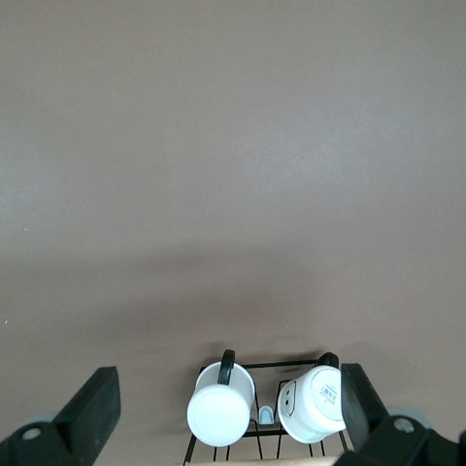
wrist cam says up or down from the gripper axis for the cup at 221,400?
Down
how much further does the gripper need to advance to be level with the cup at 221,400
~322 mm
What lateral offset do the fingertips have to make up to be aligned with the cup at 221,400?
32 mm left
